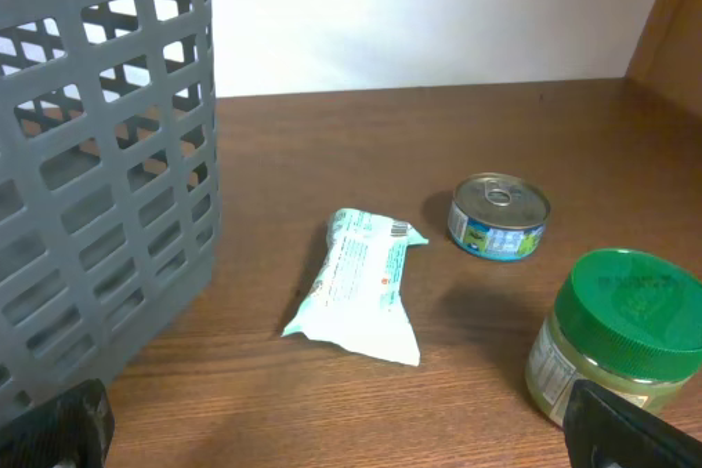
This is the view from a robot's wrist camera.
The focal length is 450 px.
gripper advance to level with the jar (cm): 8.8
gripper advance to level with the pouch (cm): 17.4
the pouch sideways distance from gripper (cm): right: 1.5
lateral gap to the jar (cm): right: 12.2
